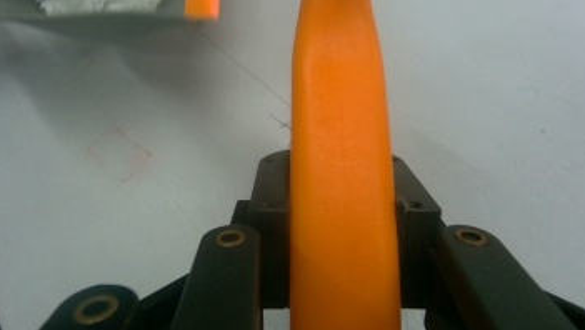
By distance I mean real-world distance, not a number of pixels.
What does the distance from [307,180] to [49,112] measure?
261 millimetres

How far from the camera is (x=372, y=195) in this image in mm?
77

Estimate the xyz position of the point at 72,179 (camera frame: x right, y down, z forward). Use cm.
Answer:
(-14.0, 0.9, 23.0)

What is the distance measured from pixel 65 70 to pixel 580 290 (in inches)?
13.92

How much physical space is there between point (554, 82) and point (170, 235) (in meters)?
0.240

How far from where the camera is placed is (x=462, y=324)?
0.206 feet

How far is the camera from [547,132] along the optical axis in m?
0.197

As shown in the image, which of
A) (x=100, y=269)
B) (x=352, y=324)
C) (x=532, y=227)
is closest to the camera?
(x=352, y=324)

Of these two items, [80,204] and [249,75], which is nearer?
[80,204]

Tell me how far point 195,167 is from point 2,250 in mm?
122

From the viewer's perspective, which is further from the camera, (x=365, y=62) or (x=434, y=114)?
(x=434, y=114)

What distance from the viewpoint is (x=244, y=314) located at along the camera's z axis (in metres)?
0.053

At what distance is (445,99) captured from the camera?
0.218 meters

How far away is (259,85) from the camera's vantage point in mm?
245

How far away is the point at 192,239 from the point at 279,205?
134mm

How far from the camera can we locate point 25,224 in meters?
0.220

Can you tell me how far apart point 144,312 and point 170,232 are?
14.5cm

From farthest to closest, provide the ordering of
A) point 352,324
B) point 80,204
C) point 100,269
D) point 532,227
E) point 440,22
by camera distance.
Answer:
1. point 440,22
2. point 80,204
3. point 100,269
4. point 532,227
5. point 352,324

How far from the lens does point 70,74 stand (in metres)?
0.279

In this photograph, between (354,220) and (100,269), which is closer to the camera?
(354,220)

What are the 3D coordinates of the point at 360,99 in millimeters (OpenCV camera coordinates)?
(16, -15, 83)

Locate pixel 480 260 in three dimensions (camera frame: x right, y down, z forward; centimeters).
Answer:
(3.4, 1.7, 6.4)

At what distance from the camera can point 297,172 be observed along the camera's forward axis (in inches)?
3.18
